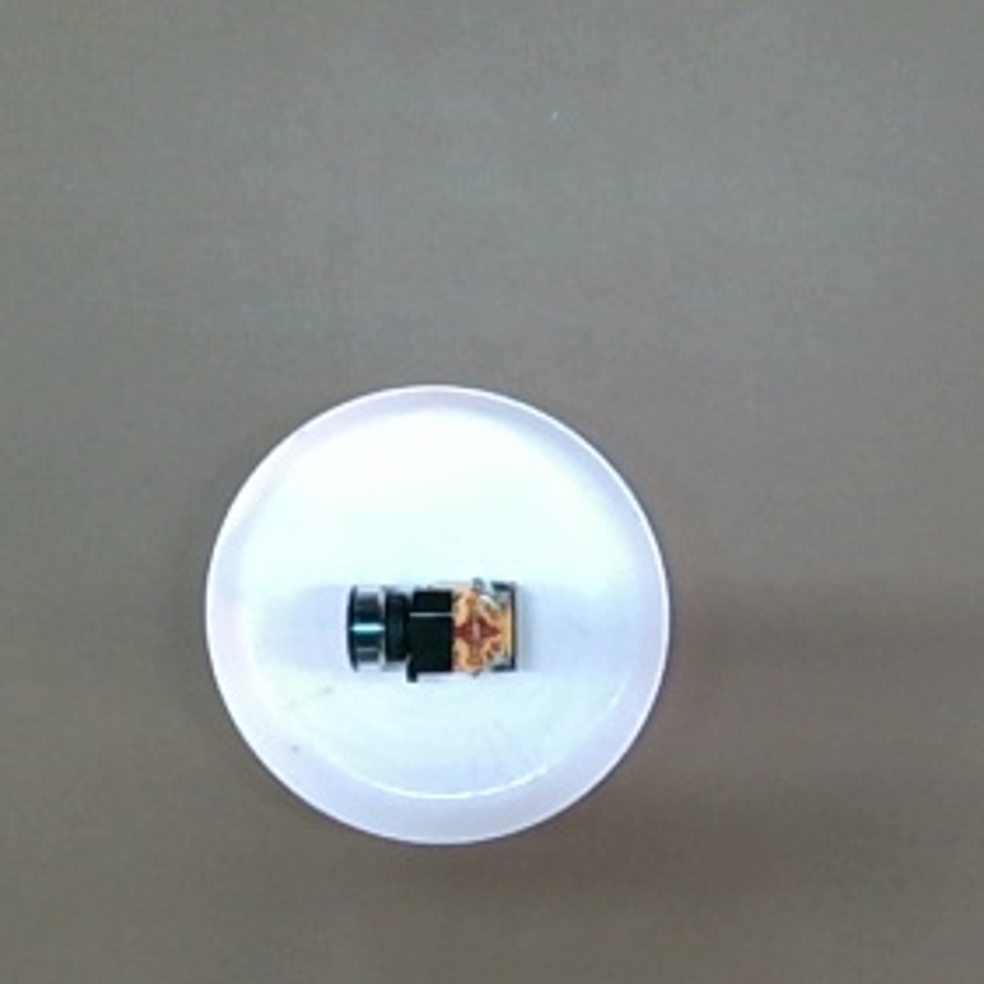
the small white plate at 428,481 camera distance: 54.0cm
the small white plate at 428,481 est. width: 18.4cm
